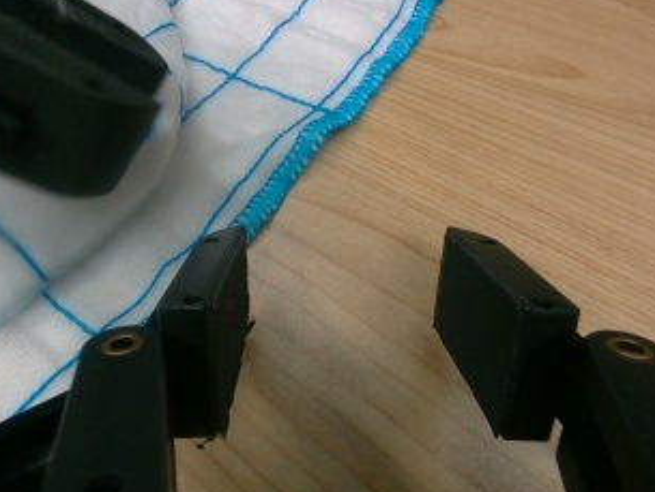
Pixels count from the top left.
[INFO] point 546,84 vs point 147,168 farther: Point 546,84
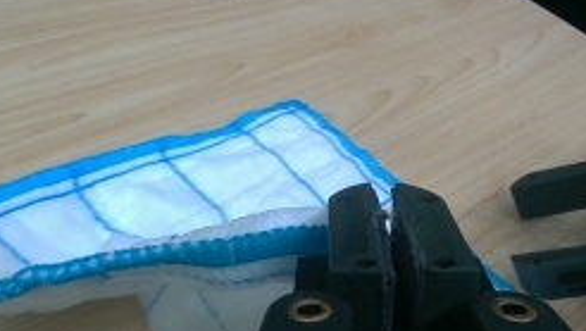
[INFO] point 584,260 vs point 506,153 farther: Point 506,153
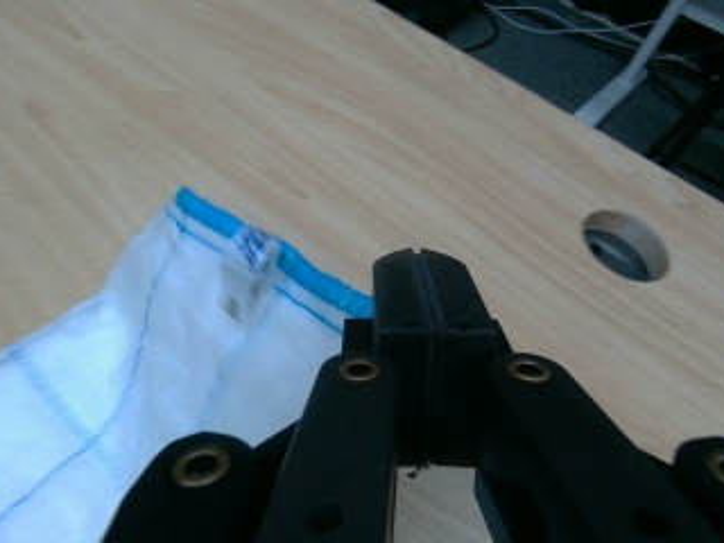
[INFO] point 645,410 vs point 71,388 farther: Point 645,410
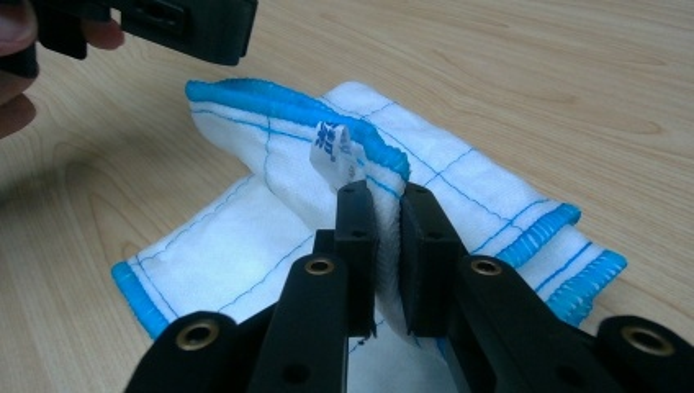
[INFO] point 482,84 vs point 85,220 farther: Point 482,84
